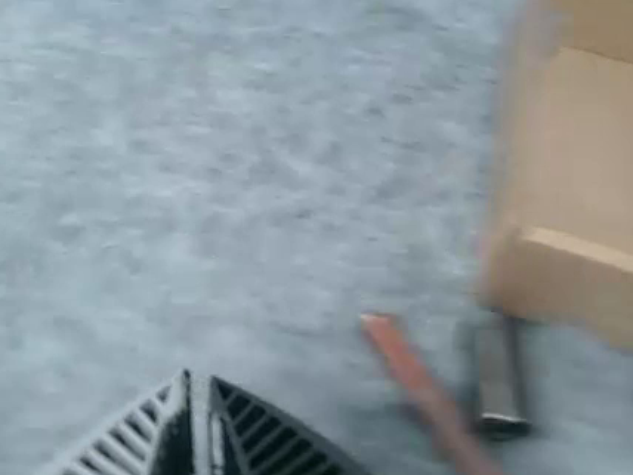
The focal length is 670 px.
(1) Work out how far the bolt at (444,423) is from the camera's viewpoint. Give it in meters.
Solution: That's 0.186 meters.
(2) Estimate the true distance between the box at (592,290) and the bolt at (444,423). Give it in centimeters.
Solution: The distance is about 5.7 centimeters.
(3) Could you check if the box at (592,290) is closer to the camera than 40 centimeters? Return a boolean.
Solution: True
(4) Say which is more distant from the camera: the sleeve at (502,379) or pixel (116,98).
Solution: It would be pixel (116,98).
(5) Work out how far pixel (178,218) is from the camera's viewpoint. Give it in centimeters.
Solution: It's roughly 21.6 centimeters from the lens.
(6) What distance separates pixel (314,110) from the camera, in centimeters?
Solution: Close to 25.5 centimeters.
